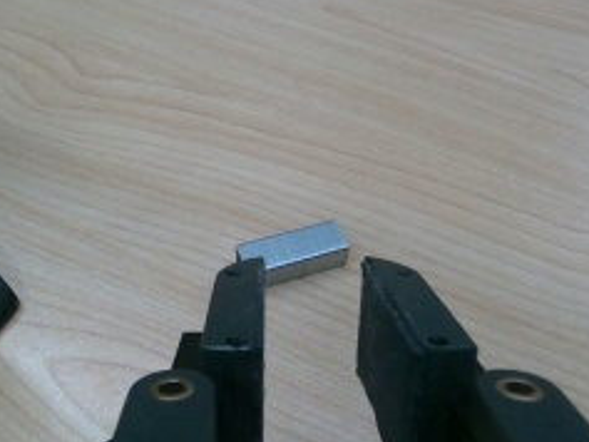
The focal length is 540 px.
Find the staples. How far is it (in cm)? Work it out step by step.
Position in the image: (294, 249)
Opposite edges: (287, 231), (299, 276)
Span in pixels = sqrt((299 - 287)**2 + (276 - 231)**2) = 47 px
Physical span ~ 1.5 cm
Distance from the camera = focal length * physical span / span in pixels = 540 * 1.5 / 47 = 17.2 cm
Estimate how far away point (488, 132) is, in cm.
22.4
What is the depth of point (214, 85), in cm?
23.9
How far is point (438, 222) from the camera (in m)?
0.194
